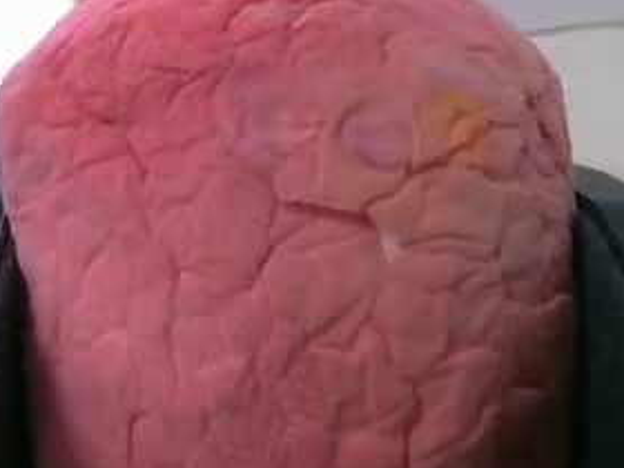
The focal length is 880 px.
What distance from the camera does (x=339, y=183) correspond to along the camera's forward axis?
67 mm

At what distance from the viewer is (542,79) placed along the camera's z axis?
0.262 feet

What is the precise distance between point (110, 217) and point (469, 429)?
0.03m

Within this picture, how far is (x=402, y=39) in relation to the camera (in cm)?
7.3

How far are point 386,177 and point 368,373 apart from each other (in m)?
0.01

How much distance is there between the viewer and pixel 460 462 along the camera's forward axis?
6.7 cm

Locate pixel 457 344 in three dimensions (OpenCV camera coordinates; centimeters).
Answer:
(1.0, 0.8, 6.7)

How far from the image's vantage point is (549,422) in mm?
74

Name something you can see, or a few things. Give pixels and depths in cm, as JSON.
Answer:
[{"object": "peach", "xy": [297, 297], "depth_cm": 6.5}]

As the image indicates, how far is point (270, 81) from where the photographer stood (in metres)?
0.07

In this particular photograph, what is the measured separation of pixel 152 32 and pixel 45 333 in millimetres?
26

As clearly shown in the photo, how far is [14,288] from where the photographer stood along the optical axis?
0.07 meters

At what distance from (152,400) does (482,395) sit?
2.4cm

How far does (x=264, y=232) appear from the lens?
66 mm

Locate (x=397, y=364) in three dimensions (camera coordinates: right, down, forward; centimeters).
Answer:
(0.6, 0.9, 6.6)
